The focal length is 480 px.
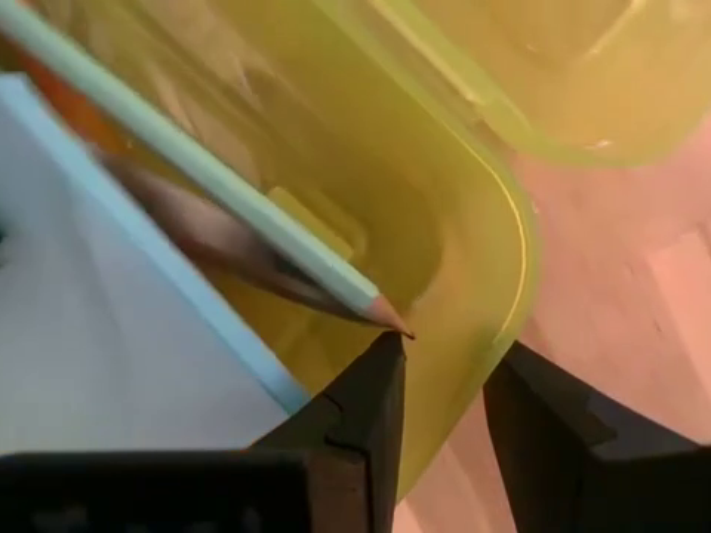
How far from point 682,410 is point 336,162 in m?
0.118

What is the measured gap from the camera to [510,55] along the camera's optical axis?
117 mm

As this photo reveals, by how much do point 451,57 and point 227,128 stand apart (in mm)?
58

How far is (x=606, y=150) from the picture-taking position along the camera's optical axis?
0.119 meters

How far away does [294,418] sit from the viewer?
68 millimetres

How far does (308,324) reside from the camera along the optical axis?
4.81 inches

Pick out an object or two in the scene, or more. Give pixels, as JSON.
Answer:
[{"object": "pencil", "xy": [218, 194]}, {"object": "light-blue notepad", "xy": [70, 326]}]

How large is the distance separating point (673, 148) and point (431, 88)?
0.067 m

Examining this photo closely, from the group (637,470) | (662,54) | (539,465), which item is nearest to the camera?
(637,470)

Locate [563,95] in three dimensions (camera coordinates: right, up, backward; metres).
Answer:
(0.053, 0.044, -0.118)

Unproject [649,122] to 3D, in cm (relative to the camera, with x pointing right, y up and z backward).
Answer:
(7.7, 3.8, -11.8)

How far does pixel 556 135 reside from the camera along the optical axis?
0.119 meters

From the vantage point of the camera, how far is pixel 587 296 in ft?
0.405

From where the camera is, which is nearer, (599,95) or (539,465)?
(539,465)

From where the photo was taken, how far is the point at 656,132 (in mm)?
118

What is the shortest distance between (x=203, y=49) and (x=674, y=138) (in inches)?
4.82

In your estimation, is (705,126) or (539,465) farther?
(705,126)

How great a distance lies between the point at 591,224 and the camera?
122 millimetres
